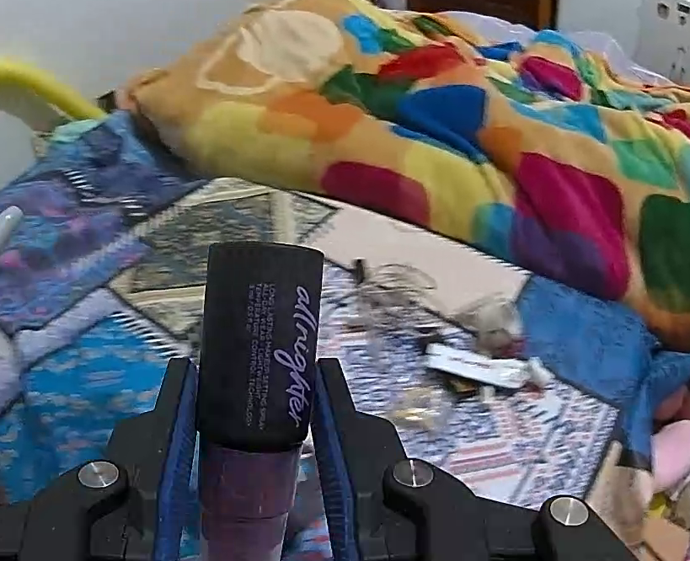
Is the spot at (226, 538) or is the spot at (50, 56) the farther one from the camera?
A. the spot at (50, 56) B. the spot at (226, 538)
A.
In this image, is the spot at (541, 152) over 440 millimetres away from the camera?
A. No B. Yes
B.
What is the depth value of the setting-spray bottle seen at (256, 365)?
A. 607 millimetres B. 188 millimetres C. 337 millimetres D. 104 millimetres
D.
Need depth of the spot at (581, 178) from the camera.
A. 1040 millimetres B. 540 millimetres C. 280 millimetres
B.
